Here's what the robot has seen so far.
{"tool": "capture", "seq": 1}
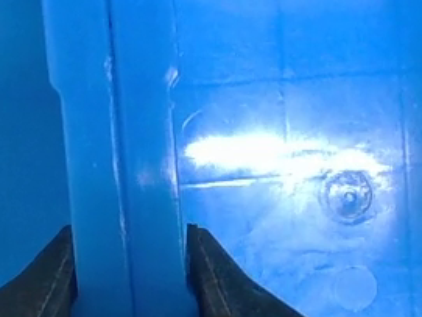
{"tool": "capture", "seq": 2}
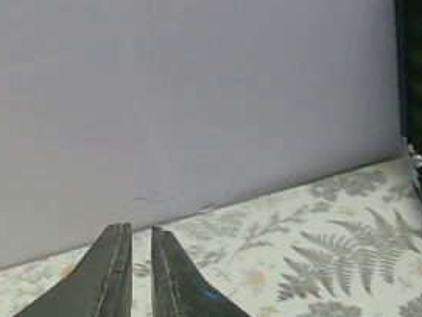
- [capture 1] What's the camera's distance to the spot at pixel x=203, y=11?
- roughly 8.4 in
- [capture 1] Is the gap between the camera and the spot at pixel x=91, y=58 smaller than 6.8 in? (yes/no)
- yes
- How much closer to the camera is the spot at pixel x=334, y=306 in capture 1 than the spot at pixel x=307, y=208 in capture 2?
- 17.3 in
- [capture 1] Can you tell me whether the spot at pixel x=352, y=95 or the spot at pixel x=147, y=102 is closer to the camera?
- the spot at pixel x=147, y=102
